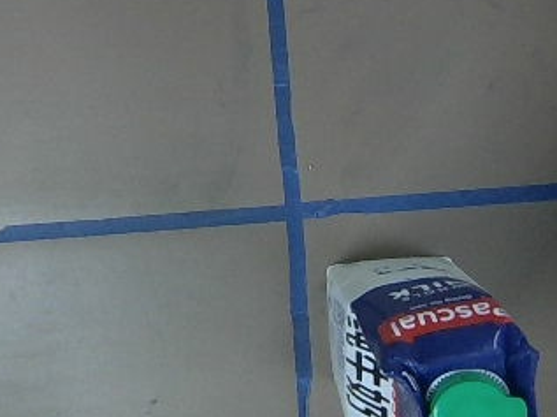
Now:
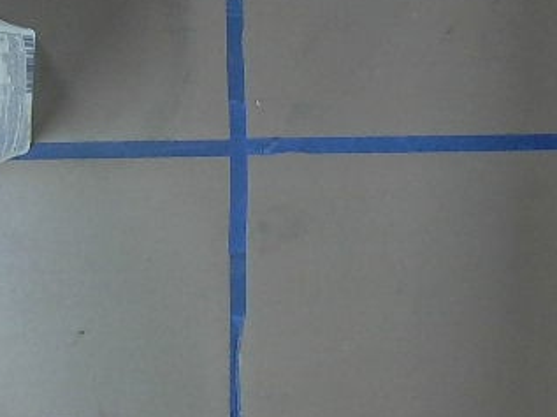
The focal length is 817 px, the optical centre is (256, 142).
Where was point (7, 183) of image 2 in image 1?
[77, 260]
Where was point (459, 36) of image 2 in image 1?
[502, 89]
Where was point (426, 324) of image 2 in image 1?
hidden
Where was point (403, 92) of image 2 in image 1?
[451, 148]
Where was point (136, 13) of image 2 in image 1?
[188, 90]
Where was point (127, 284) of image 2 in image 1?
[195, 351]
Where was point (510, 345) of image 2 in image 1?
out of view
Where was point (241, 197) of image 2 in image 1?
[300, 261]
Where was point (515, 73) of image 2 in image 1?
out of view
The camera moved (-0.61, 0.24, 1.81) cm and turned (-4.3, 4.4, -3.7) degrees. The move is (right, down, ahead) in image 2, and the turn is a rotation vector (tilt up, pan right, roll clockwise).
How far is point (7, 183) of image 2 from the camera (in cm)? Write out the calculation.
Match in image 1: (77, 260)
Lens distortion: small
Without the rotation = (77, 260) rotated by (4.3, -4.4, 3.7) degrees = (6, 186)
Disparity in y = 186 - 183 = 3 px, too small to triangulate
Depth by eye ≈ 47.2 cm
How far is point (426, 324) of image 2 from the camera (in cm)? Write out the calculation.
Match in image 1: hidden, so can't triangulate
Depth by eye ≈ 49.5 cm
